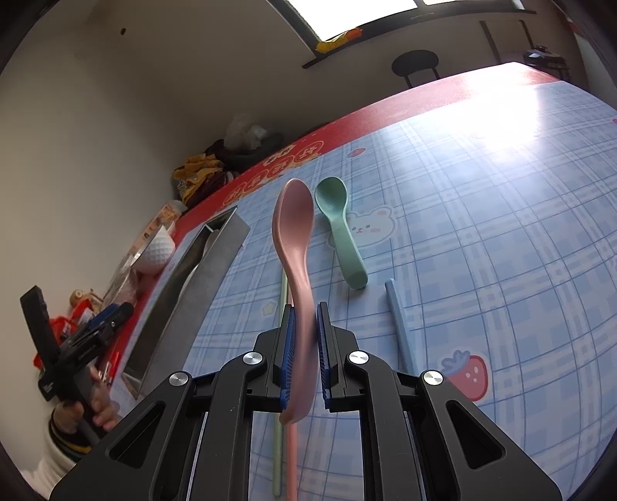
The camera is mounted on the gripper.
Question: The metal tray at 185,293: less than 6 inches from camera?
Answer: No

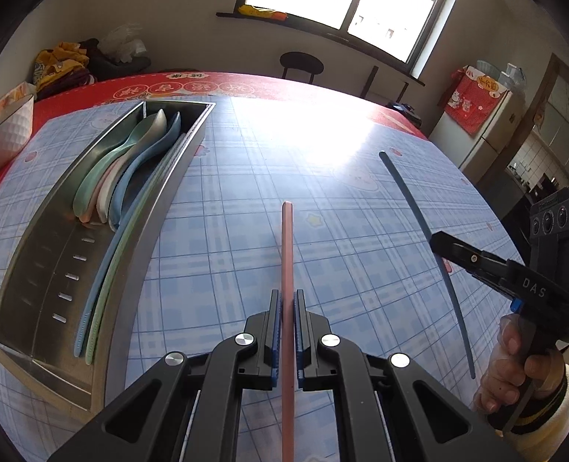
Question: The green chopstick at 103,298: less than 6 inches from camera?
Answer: Yes

